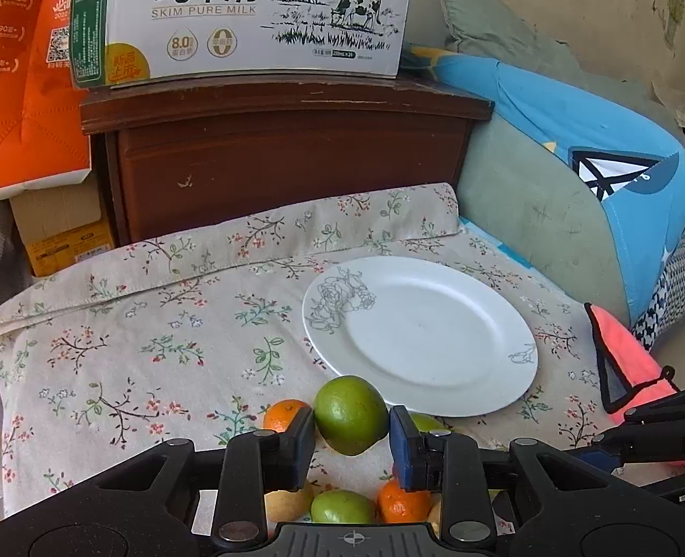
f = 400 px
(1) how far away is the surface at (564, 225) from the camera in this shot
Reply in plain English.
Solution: Relative to the camera, the surface at (564, 225) sits at a depth of 43.0 centimeters.
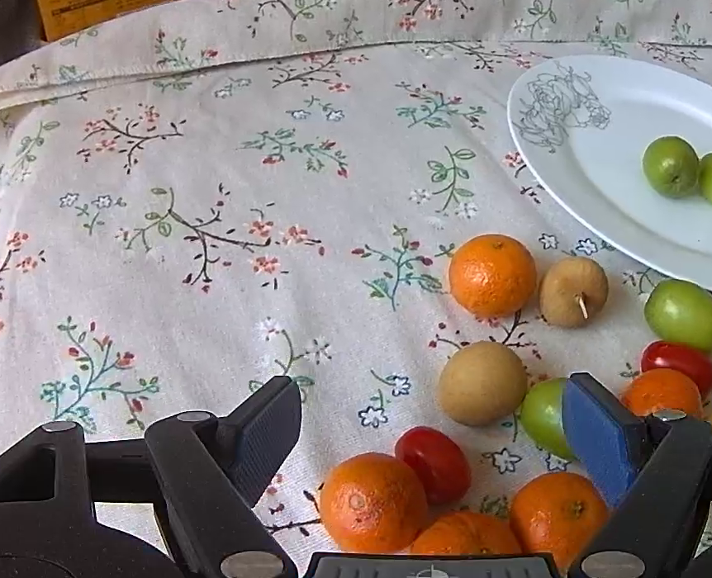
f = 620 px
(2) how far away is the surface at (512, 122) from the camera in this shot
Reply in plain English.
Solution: Relative to the camera, the surface at (512, 122) sits at a depth of 29.0 centimeters.
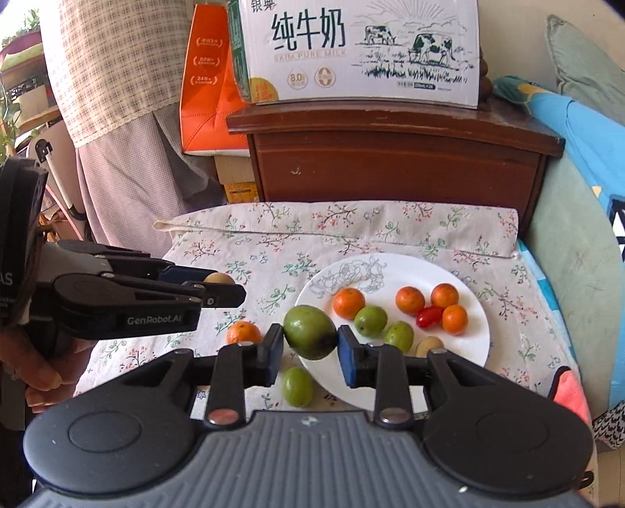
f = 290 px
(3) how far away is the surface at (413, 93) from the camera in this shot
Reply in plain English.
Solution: Relative to the camera, the surface at (413, 93) sits at a depth of 34.2 centimeters.
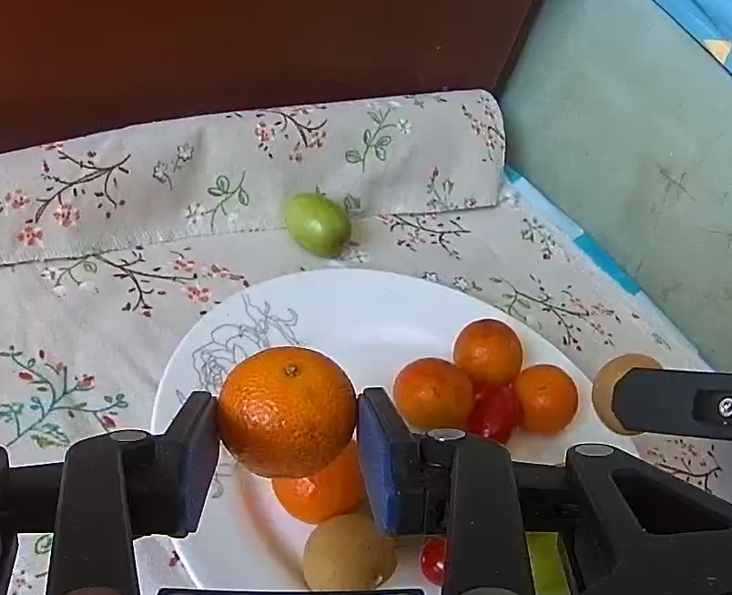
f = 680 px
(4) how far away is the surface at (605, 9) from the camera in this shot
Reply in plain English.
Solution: Relative to the camera, the surface at (605, 9) sits at a depth of 40.0 centimeters.
